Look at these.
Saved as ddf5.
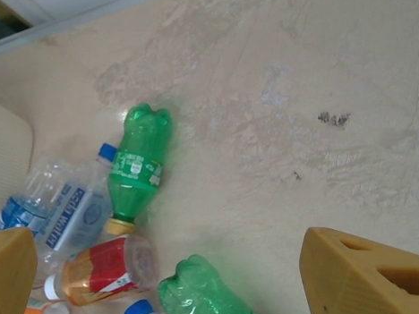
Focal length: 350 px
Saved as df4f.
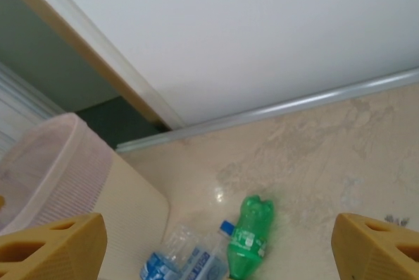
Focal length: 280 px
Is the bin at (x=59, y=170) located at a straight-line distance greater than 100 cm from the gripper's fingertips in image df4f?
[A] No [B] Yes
[A]
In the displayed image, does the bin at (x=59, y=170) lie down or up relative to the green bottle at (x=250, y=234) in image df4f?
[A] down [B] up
[B]
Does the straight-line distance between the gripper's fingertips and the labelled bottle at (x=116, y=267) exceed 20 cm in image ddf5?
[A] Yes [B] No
[A]
